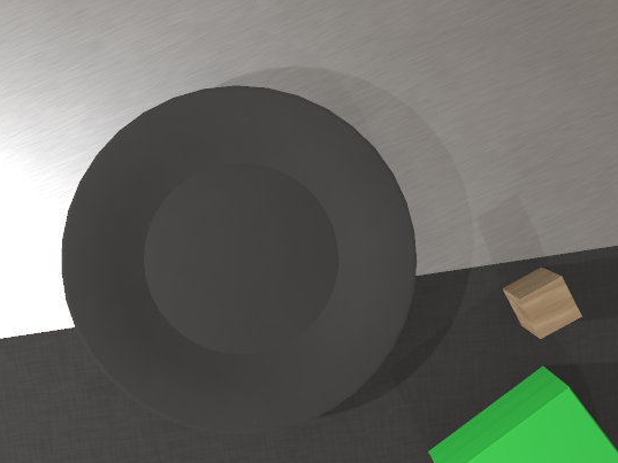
camera range to the plate near (238,260) (inches)	17.3
dist the point at (287,59) to the point at (349,167) (inches)	3.3
the cube near (542,302) camera distance (inches)	17.0
sensor-to-point at (564,30) distance (inches)	17.3
distance camera to the box near (535,446) (inches)	17.0
